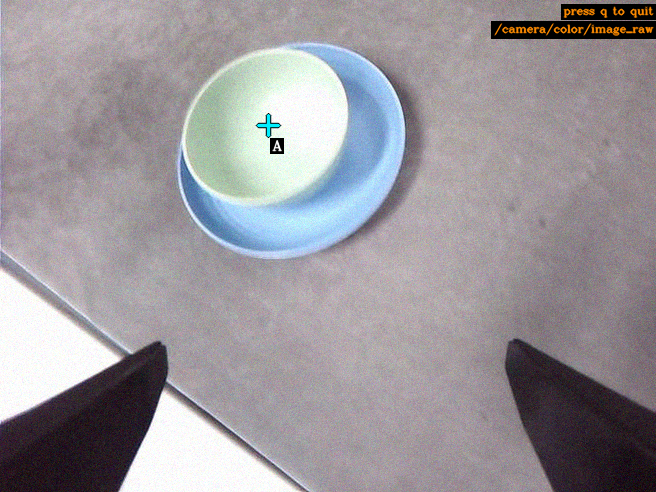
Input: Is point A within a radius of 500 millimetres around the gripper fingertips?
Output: yes
